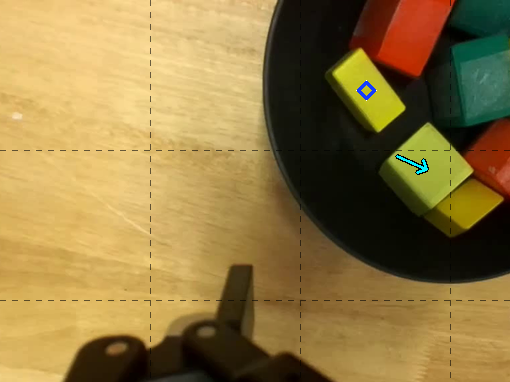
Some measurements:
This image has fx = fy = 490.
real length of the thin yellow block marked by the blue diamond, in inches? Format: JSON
{"estimate_in": 1.5}
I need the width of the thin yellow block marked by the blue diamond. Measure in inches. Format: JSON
{"estimate_in": 0.9}
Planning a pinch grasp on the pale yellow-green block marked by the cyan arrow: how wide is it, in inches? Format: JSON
{"estimate_in": 1.5}
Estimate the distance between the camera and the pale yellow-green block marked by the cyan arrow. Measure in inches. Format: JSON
{"estimate_in": 9.6}
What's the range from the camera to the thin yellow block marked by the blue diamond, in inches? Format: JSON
{"estimate_in": 9.2}
